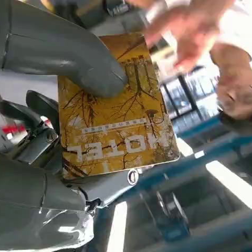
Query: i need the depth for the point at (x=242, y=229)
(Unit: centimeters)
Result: Approx. 218.2 cm.
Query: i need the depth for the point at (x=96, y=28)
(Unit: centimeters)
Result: Approx. 297.1 cm.
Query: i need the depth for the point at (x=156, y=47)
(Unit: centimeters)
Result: Approx. 252.2 cm.
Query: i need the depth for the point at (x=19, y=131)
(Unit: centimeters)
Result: Approx. 176.5 cm.
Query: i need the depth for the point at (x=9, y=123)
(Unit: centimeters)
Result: Approx. 172.6 cm.
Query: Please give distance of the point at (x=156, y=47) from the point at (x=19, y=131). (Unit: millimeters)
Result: Approx. 1669 mm.
